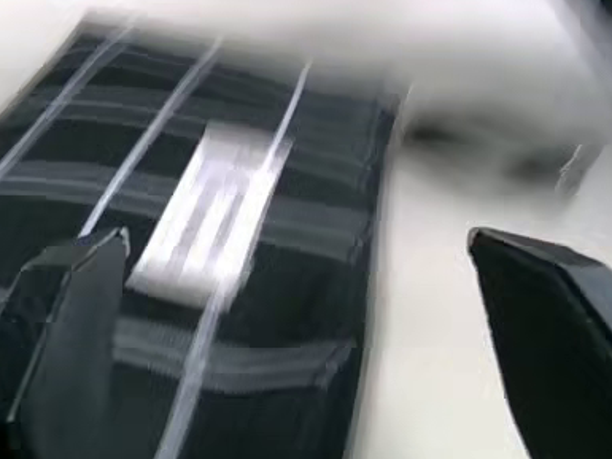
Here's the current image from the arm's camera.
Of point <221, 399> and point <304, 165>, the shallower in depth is point <221, 399>.
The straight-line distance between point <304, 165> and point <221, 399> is 98 millimeters.
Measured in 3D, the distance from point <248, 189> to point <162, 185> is 28 millimeters.
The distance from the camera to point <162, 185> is 204 millimeters.
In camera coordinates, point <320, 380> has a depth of 159 millimeters.
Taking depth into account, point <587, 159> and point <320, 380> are 160 millimeters apart.
